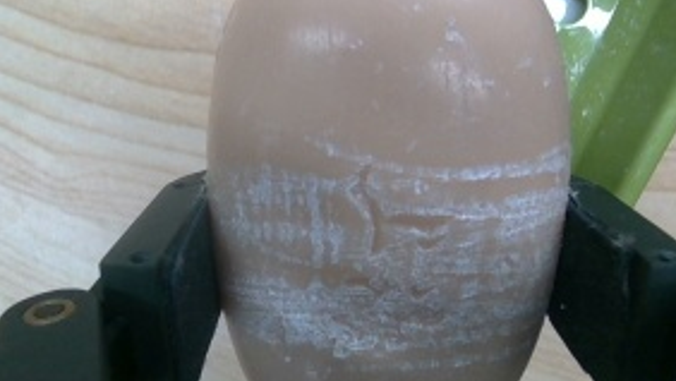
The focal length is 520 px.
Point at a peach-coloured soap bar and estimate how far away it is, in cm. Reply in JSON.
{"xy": [389, 113], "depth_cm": 6.7}
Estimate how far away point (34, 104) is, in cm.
16.1
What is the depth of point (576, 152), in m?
0.152
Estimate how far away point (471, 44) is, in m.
0.067
